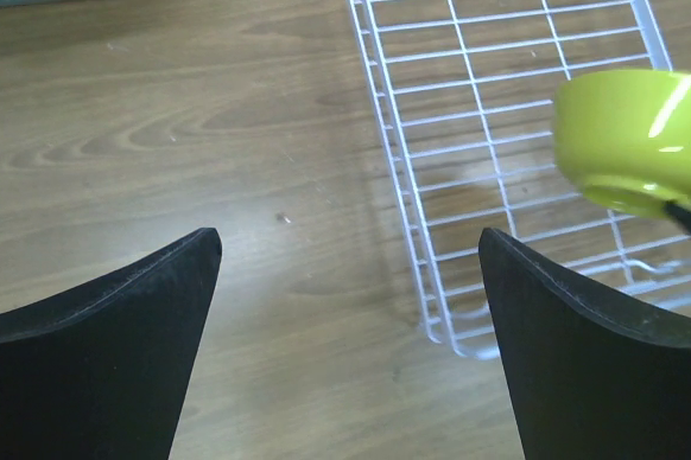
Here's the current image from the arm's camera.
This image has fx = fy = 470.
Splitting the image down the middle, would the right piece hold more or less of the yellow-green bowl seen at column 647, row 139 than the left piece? More.
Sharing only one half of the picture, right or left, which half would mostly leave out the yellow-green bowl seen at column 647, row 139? Left.
